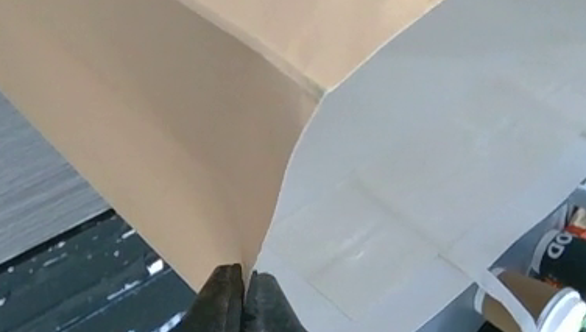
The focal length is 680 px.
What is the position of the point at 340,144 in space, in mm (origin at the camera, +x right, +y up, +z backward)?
(16, 7, -230)

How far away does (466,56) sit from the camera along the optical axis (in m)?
0.256

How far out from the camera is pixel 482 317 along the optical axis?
2.832ft

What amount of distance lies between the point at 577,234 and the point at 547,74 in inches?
30.06

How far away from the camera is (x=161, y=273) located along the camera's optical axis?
0.463 metres

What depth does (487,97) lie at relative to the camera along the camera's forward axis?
0.827 ft

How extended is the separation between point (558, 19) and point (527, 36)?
0.013 metres

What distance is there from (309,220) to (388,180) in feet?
0.110

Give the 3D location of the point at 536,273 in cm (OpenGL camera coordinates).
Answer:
(31.8, -14.2, -89.7)

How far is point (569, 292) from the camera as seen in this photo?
2.523 feet

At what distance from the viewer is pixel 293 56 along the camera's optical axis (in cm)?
9.6

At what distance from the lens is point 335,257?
211 millimetres

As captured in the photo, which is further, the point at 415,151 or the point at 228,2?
the point at 415,151

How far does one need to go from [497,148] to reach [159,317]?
0.308 meters

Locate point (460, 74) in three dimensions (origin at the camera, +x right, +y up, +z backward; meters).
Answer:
(0.061, 0.034, -0.253)

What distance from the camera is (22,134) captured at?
362 mm

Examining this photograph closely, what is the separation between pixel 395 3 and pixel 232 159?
0.038m

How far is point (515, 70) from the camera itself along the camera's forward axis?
257 millimetres

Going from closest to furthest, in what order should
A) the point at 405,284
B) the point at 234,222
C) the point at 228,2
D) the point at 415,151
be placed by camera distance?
the point at 228,2, the point at 234,222, the point at 405,284, the point at 415,151

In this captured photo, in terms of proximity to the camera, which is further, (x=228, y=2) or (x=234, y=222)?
(x=234, y=222)

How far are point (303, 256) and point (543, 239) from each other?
2.516ft

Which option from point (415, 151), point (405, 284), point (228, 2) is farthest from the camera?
point (415, 151)

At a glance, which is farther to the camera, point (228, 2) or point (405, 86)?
point (405, 86)
